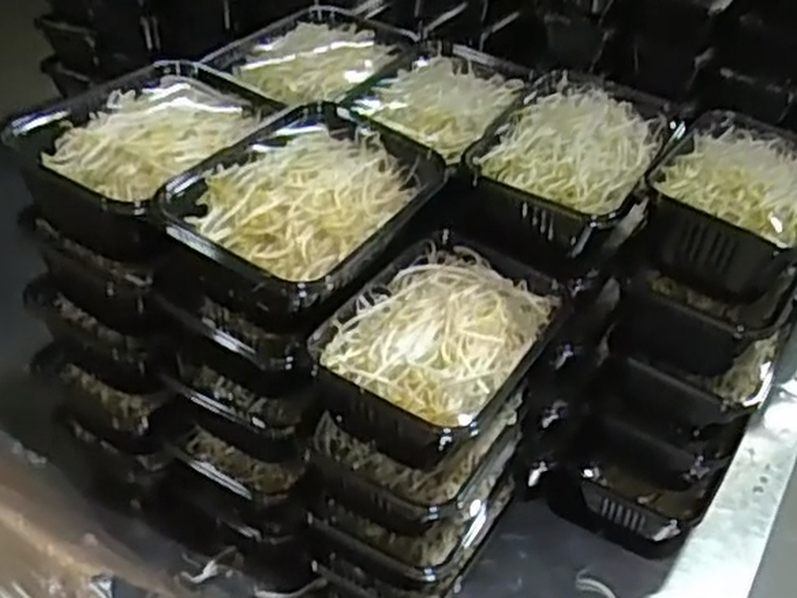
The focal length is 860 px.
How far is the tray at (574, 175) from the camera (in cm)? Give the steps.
Edge pixels: (611, 83), (511, 237)
Real size ≈ 13.9 cm
Size in the image = √((611 − 511)² + (237 − 83)²) = 184 px
Distance = focal length × real size ÷ size in the image = 860 × 13.9 ÷ 184 = 65.0 cm
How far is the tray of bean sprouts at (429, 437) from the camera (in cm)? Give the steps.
Edge pixels: (347, 430), (517, 260)
Real size ≈ 16.1 cm
Size in the image = √((517 − 347)² + (430 − 260)²) = 240 px
Distance = focal length × real size ÷ size in the image = 860 × 16.1 ÷ 240 = 57.7 cm
